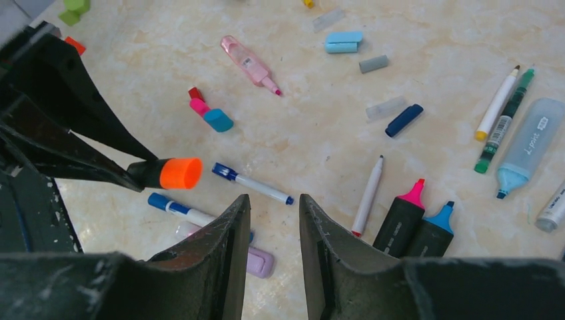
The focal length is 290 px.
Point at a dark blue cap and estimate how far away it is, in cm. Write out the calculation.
Pixel: (412, 111)
Edges: (387, 134), (419, 105)
Span in the image = sqrt((419 - 387)^2 + (134 - 105)^2) = 43 px
Real span: about 4.4 cm
Depth = focal length * real span / span in the image = 290 * 4.4 / 43 = 29.7 cm
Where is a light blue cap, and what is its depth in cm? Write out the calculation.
Pixel: (342, 41)
Edges: (325, 42), (360, 42)
Span in the image = 360 - 325 = 35 px
Real span: about 4.1 cm
Depth = focal length * real span / span in the image = 290 * 4.1 / 35 = 34.0 cm
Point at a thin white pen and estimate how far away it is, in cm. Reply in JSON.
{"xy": [366, 205], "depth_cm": 27.6}
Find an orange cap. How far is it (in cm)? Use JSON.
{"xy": [181, 171], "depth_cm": 22.2}
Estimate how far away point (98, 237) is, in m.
0.369
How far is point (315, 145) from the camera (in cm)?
32.2
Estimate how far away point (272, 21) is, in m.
0.411
